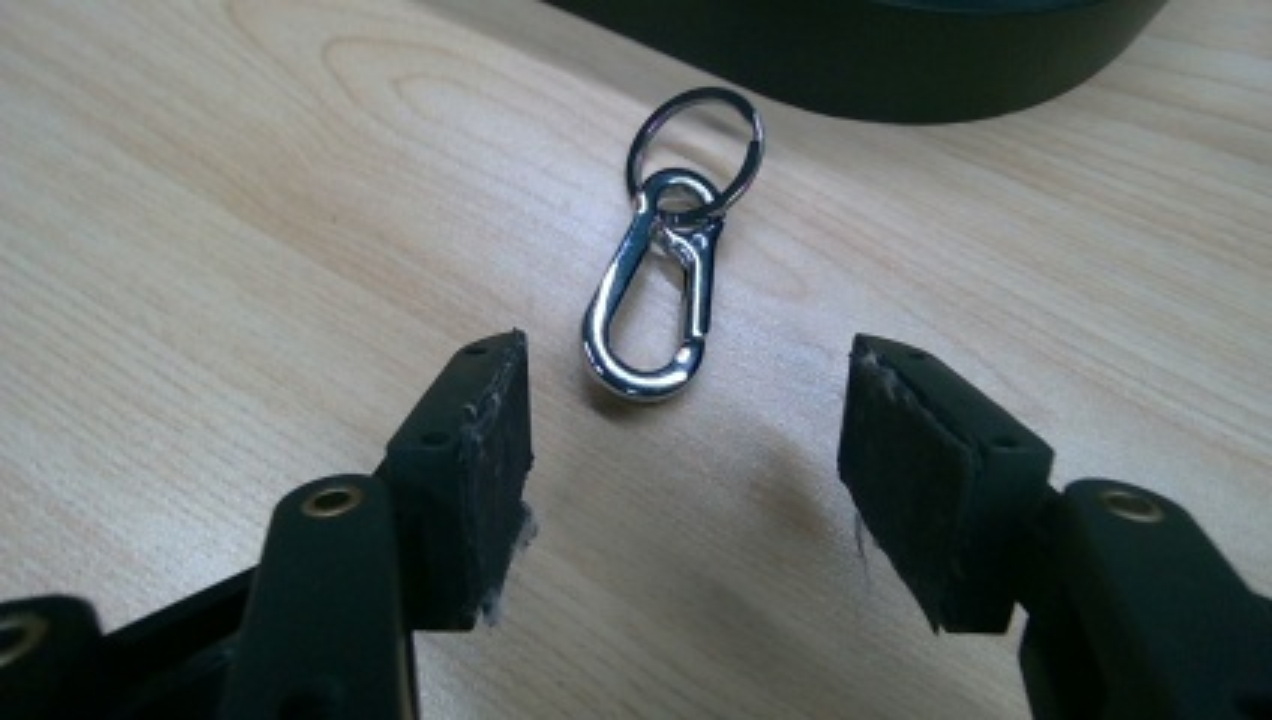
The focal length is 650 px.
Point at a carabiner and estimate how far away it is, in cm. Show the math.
Position in the image: (643, 385)
Edges: (611, 265), (708, 304)
Size in the image = sqrt((708 - 611)^2 + (304 - 265)^2) = 105 px
Actual size: about 2.0 cm
Depth = focal length * actual size / size in the image = 650 * 2.0 / 105 = 12.4 cm
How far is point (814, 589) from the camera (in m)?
0.110
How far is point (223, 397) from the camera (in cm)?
12.1
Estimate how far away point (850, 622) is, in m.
0.108
